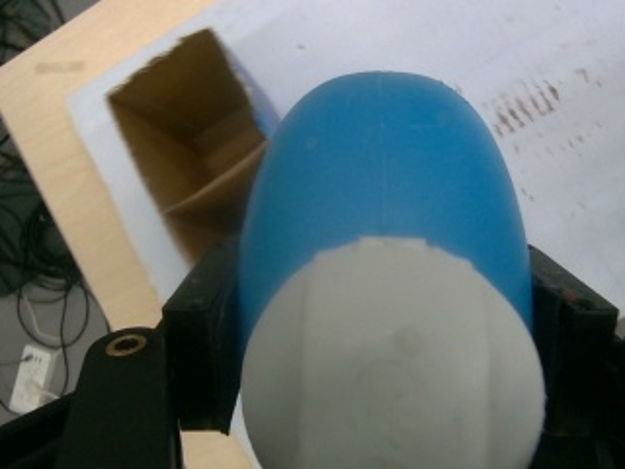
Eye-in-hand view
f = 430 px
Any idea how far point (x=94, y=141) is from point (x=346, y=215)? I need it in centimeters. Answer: Approximately 52.7 cm.
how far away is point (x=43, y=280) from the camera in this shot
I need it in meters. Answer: Approximately 1.250 m.
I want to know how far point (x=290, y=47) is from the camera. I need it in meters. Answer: Approximately 0.463 m.
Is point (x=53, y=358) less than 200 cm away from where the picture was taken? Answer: Yes.
